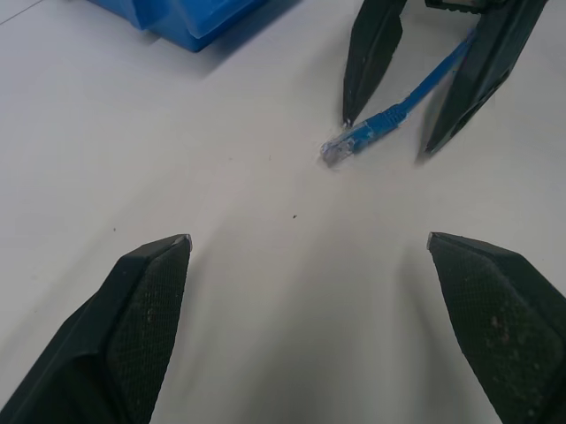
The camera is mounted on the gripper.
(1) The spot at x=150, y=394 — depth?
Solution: The z-distance from the camera to the spot at x=150, y=394 is 2.8 inches.
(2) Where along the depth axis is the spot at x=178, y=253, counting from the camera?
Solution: The distance from the camera to the spot at x=178, y=253 is 3.7 inches.
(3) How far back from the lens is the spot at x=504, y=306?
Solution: Measured from the camera, the spot at x=504, y=306 is 2.6 inches away.
